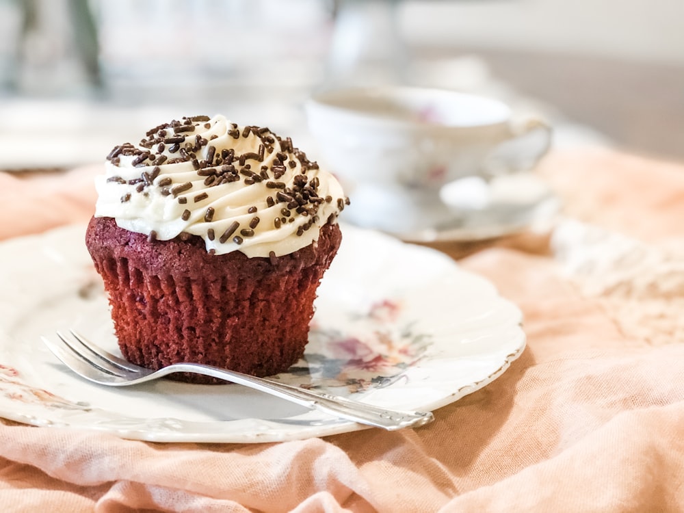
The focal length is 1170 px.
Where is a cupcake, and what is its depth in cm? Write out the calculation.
Pixel: (213, 245)
Opposite edges: (204, 117), (221, 366)
Size in pixels = √((221 − 204)² + (366 − 117)²) = 250 px
Real size ≈ 7.9 cm
Distance = focal length × real size / size in pixels = 1170 × 7.9 / 250 = 37.0 cm
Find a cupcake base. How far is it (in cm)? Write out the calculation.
Pixel: (208, 299)
Opposite edges: (106, 287), (311, 314)
Size in pixels = √((311 − 106)² + (314 − 287)²) = 207 px
Real size ≈ 6.7 cm
Distance = focal length × real size / size in pixels = 1170 × 6.7 / 207 = 37.9 cm
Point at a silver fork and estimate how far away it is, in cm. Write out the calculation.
Pixel: (134, 373)
Opposite edges: (41, 338), (429, 420)
Size in pixels = √((429 − 41)² + (420 − 338)²) = 397 px
Real size ≈ 12.1 cm
Distance = focal length × real size / size in pixels = 1170 × 12.1 / 397 = 35.7 cm
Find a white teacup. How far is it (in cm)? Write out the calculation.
Pixel: (414, 148)
Opposite edges: (322, 152), (550, 140)
Size in pixels = √((550 − 322)² + (152 − 140)²) = 228 px
Real size ≈ 10.1 cm
Distance = focal length × real size / size in pixels = 1170 × 10.1 / 228 = 51.8 cm
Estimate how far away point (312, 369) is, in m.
0.389
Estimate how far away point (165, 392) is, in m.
0.361
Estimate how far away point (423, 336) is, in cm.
40.7
